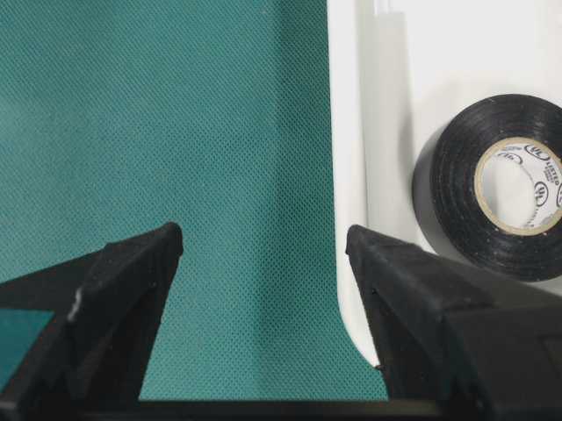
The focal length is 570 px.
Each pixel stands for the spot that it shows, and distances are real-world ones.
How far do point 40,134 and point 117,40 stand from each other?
0.048 m

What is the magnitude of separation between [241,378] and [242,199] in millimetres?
67

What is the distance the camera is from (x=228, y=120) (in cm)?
22.5

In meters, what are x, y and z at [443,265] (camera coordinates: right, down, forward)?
(0.033, 0.009, 0.114)

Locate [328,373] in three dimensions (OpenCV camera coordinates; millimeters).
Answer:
(19, 58, 214)

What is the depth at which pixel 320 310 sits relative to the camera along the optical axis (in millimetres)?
217

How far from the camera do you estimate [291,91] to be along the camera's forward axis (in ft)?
0.752

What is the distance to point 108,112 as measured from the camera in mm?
222

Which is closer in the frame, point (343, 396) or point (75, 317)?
point (75, 317)

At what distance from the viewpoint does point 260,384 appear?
0.211m

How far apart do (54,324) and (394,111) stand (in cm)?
17.8

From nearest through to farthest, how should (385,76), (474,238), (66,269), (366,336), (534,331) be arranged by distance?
(534,331)
(66,269)
(366,336)
(474,238)
(385,76)

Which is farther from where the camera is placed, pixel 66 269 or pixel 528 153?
pixel 528 153

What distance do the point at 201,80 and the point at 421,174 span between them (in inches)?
3.71

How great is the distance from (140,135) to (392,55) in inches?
4.19

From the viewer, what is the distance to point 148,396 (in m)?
0.207

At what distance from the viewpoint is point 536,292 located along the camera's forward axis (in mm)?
97

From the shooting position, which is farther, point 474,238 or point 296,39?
point 296,39

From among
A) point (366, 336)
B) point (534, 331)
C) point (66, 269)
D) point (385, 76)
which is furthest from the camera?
point (385, 76)

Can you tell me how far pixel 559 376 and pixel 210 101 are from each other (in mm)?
175

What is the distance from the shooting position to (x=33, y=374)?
7.7 centimetres

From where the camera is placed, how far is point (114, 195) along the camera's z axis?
21.7cm

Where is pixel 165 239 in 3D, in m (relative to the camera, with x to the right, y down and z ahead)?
(-0.027, 0.005, 0.136)
